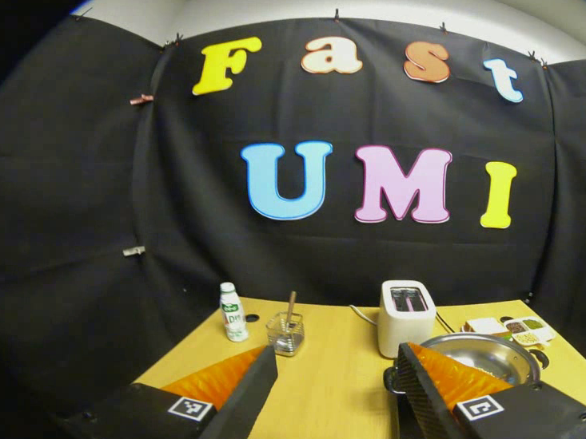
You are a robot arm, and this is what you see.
Point column 242, row 295 has a depth from the camera of 1020 millimeters.
Measured from the camera, point column 502, row 285 is 836 millimeters away.
The range from the camera to point column 214, row 291 is 1033 millimeters.
Measured point to point, point column 502, row 285 and point column 214, row 291 are 1279 millimeters apart.
The image puts point column 288, row 88 at a depth of 884 millimeters.
The image puts point column 157, row 211 at a depth of 994 millimeters.
Along the camera's viewing axis, point column 279, row 45 is 860 millimeters out.
